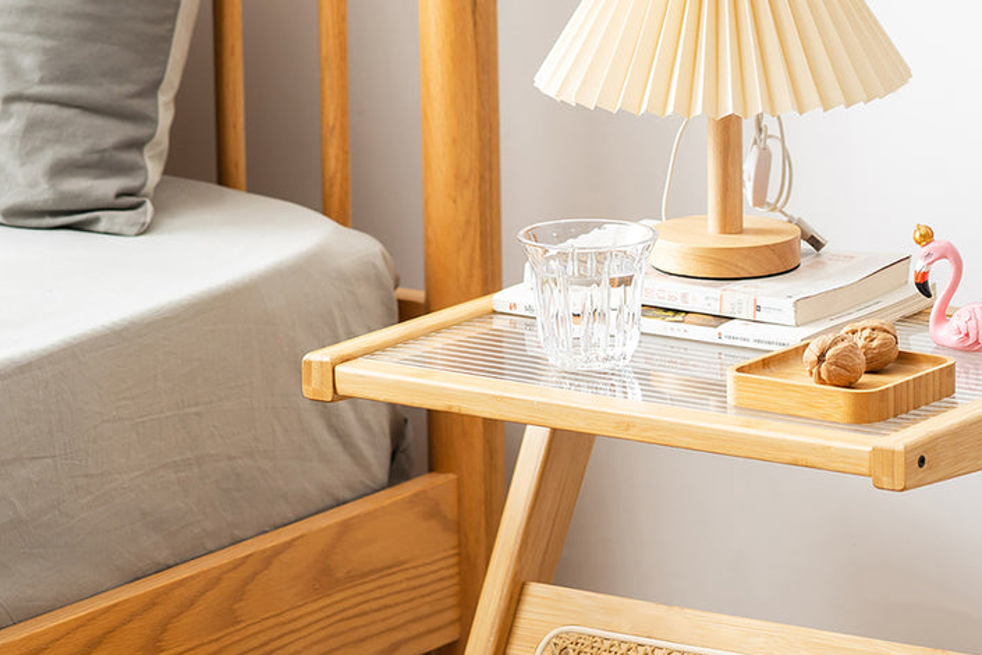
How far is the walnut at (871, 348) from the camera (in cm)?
277.9
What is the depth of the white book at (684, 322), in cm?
288.9
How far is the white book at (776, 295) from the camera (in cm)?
289.1
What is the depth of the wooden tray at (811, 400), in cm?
274.6
